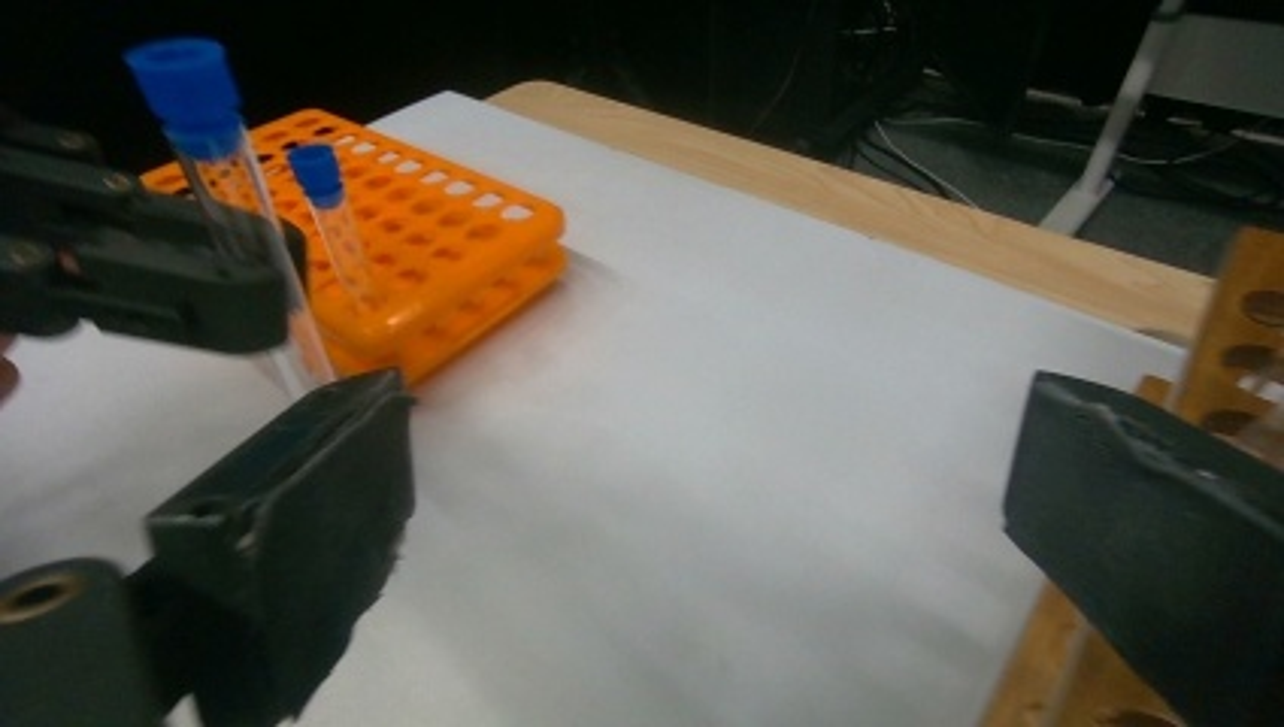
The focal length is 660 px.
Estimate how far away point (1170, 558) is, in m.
0.066
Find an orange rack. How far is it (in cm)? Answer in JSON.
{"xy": [461, 234], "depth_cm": 31.6}
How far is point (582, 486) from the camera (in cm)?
26.4
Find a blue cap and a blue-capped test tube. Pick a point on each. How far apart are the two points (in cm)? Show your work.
Blue cap: at (180, 65), depth ~ 12.2 cm
Blue-capped test tube: at (313, 162), depth ~ 22.9 cm
Difference in the image plane ~ 3.1 cm
Depth difference = 22.9 - 12.2 = 10.7 cm
Total distance = sqrt(difference in the image plane**2 + depth difference**2) = sqrt(3.1**2 + 10.7**2) = 11.1 cm
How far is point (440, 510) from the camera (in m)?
0.259
